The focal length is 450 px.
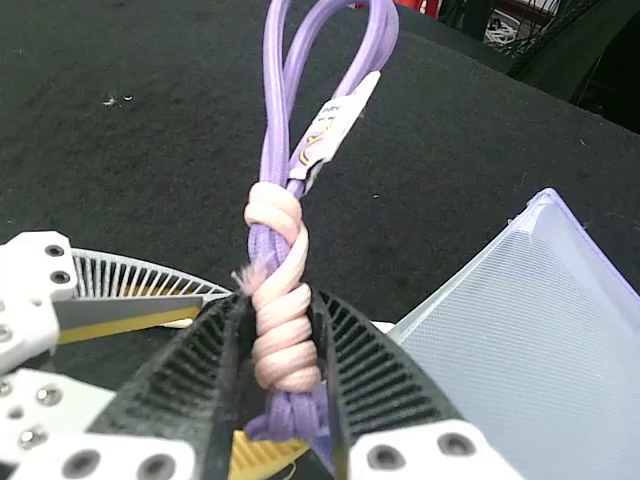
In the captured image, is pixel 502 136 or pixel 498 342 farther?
pixel 502 136

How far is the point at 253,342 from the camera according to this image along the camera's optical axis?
0.402 feet

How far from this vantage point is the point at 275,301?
0.404ft

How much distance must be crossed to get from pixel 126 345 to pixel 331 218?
14.6cm

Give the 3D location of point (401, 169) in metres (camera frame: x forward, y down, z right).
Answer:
(0.332, -0.048, 0.064)

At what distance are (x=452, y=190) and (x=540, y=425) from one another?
157 mm

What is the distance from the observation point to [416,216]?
30.6cm

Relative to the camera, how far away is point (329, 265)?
11.08 inches

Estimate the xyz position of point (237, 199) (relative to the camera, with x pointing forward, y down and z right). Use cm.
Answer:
(31.4, -2.4, -5.4)

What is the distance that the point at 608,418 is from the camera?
232mm

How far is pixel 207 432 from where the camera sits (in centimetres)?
8.3

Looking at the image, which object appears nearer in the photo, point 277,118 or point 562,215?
point 277,118

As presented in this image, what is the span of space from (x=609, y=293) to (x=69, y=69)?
44.8 centimetres

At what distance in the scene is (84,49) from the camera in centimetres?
41.6

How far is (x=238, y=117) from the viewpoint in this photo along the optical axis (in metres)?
0.364

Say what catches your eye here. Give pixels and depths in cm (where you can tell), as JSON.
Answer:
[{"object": "purple pull cord", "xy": [275, 111]}, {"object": "pink knot", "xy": [275, 225], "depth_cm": 12.0}, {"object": "pouch", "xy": [530, 331], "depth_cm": 25.9}]

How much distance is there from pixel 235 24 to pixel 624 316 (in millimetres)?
405

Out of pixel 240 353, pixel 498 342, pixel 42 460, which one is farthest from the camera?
pixel 498 342
